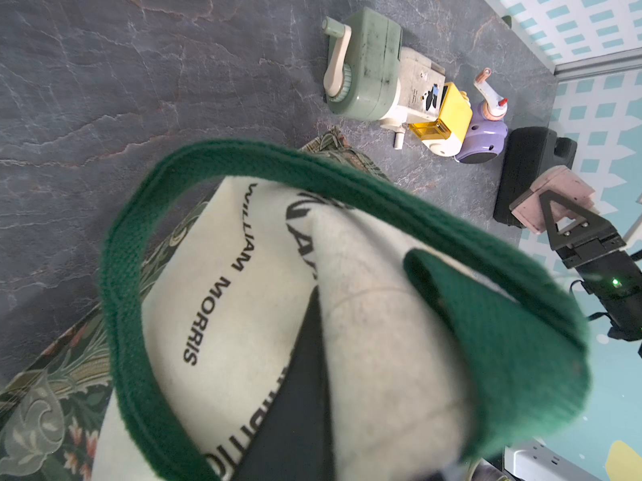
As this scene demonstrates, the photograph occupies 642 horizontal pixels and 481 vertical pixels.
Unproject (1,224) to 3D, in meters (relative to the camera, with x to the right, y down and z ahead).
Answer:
(-0.220, -0.010, 0.183)

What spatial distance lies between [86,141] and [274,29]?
0.215 meters

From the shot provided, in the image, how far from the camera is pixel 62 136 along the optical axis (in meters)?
0.198

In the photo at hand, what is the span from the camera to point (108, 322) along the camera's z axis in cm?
12.2

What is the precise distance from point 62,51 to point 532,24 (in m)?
0.804

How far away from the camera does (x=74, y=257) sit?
0.679ft

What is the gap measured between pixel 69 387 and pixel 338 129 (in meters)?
0.342

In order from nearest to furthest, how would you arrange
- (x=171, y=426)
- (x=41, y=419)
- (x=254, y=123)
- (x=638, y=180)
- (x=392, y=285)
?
(x=392, y=285) < (x=171, y=426) < (x=41, y=419) < (x=254, y=123) < (x=638, y=180)

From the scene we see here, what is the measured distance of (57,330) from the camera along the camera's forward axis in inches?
8.05

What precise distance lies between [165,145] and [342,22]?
0.244 metres

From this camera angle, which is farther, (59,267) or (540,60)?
(540,60)

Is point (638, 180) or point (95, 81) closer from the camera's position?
point (95, 81)

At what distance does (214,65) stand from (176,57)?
0.109 ft

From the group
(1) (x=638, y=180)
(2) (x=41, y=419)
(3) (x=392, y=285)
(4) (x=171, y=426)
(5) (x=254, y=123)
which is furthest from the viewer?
(1) (x=638, y=180)

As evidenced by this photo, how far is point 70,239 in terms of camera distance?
20.5cm

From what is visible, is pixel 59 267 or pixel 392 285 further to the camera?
pixel 59 267

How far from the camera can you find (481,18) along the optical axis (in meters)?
0.494

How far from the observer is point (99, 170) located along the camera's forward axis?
0.212m

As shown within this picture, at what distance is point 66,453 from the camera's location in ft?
0.554

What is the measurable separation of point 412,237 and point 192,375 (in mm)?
104

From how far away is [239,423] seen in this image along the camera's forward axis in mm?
107

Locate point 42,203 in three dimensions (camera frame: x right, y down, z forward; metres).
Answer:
(-0.204, -0.025, 0.194)

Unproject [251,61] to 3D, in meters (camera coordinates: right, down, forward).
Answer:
(-0.073, -0.177, 0.280)
